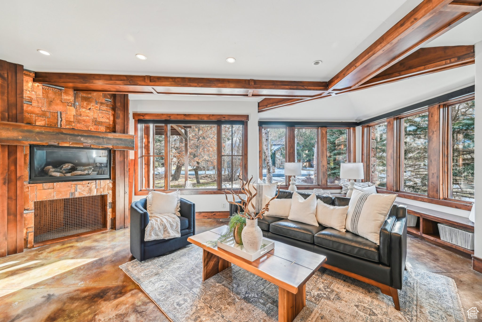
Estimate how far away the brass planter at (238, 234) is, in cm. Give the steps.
Edges: (238, 223), (237, 244)
Actual span ≈ 20.8 cm
Span in the image = √((238 − 237)² + (244 − 223)²) = 21 px
Focal length ≈ 200 px
Depth = focal length × actual span / span in the image = 200 × 20.8 / 21 = 198.1 cm
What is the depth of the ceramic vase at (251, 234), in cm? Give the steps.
Edges: (251, 219), (251, 253)
Actual span ≈ 32.4 cm
Span in the image = 253 − 219 = 34 px
Depth = focal length × actual span / span in the image = 200 × 32.4 / 34 = 190.6 cm
